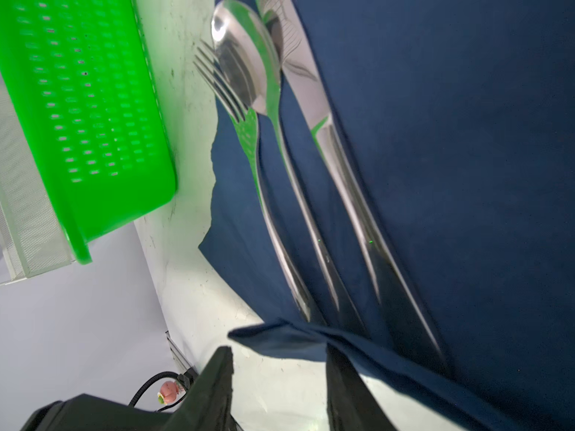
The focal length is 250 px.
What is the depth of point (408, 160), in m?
0.076
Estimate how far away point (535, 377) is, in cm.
6.6
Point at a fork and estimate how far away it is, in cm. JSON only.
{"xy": [244, 117], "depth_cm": 13.5}
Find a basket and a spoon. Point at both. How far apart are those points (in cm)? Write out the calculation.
Basket: at (66, 47), depth ≈ 18.3 cm
Spoon: at (244, 45), depth ≈ 10.4 cm
Gap across the image ≈ 15.0 cm
Depth gap = 18.3 - 10.4 = 7.9 cm
Straight-line distance = √(gap across the image² + depth gap²) = √(15.0² + 7.9²) = 17.0 cm
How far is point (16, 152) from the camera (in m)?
0.439
